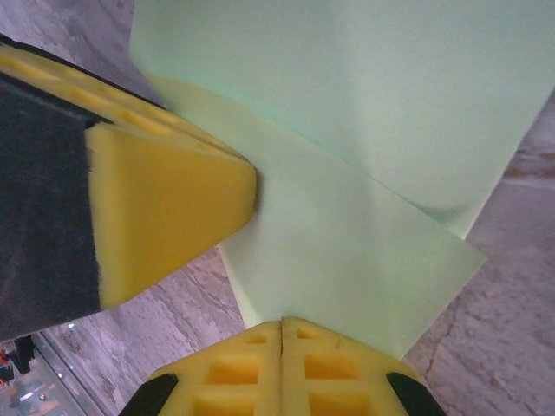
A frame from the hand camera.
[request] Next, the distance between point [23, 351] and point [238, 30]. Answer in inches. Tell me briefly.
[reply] About 13.3 inches.
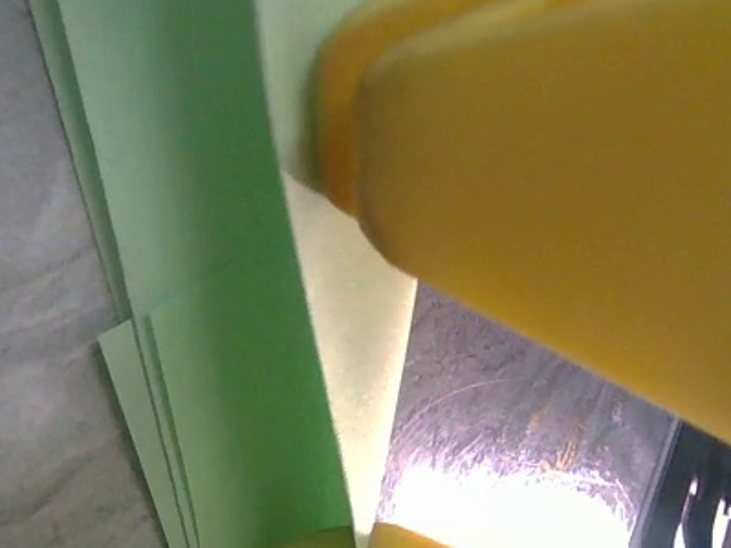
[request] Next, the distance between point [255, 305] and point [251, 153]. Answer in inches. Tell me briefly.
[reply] About 0.7 inches.
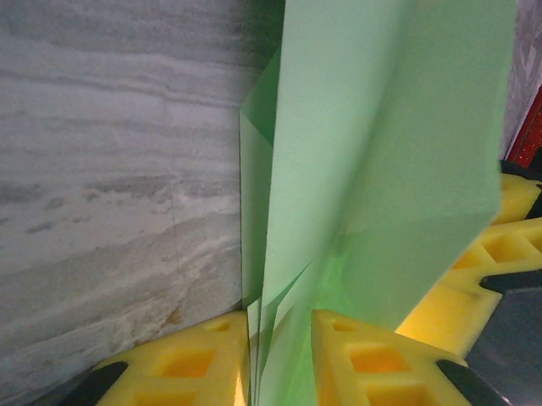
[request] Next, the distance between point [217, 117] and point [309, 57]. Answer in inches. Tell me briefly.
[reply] About 0.9 inches.
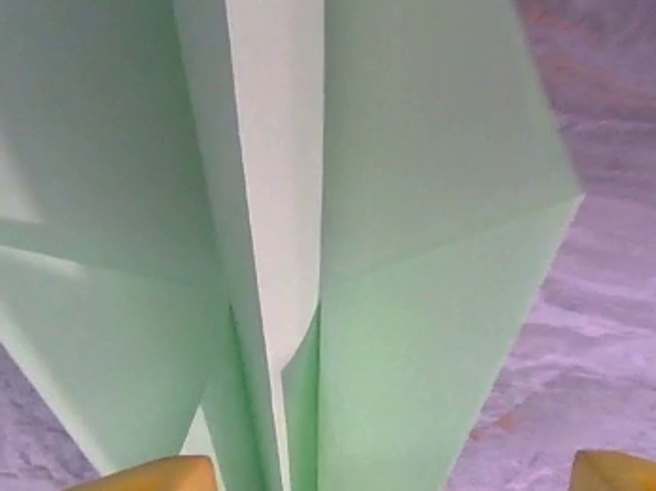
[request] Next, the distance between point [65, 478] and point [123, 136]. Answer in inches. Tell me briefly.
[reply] About 2.9 inches.
